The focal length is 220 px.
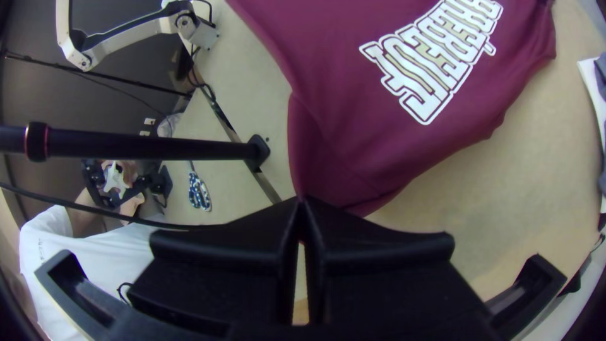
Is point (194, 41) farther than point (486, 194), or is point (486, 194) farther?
point (194, 41)

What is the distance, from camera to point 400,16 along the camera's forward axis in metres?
0.195

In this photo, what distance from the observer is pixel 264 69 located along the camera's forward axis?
0.372 metres

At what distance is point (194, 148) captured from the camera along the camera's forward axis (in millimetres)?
252

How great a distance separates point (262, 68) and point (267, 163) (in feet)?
0.562

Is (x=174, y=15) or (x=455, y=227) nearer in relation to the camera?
(x=455, y=227)

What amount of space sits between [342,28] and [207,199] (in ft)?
1.371

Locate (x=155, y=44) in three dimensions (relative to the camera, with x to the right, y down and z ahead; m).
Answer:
(-1.115, -0.756, 1.224)

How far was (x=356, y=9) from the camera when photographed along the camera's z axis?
206mm

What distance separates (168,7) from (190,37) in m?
0.104

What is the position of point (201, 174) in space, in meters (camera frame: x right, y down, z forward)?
(-0.231, 0.068, 0.451)

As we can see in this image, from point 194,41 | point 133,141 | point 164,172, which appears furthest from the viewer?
point 164,172

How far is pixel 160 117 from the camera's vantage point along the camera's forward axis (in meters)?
1.801

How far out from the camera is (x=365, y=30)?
197mm

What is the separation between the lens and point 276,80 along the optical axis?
35.8cm

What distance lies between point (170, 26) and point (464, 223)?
0.671 m

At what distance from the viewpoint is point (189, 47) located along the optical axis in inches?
20.67

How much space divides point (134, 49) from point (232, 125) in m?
1.452

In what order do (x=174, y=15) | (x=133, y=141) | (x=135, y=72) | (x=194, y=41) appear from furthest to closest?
(x=135, y=72) > (x=194, y=41) > (x=174, y=15) > (x=133, y=141)

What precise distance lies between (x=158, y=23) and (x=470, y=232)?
706 millimetres

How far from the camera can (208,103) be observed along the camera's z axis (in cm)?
44.6

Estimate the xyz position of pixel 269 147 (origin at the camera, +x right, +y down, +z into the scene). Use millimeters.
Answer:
(-57, 4, 358)

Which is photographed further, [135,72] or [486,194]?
[135,72]
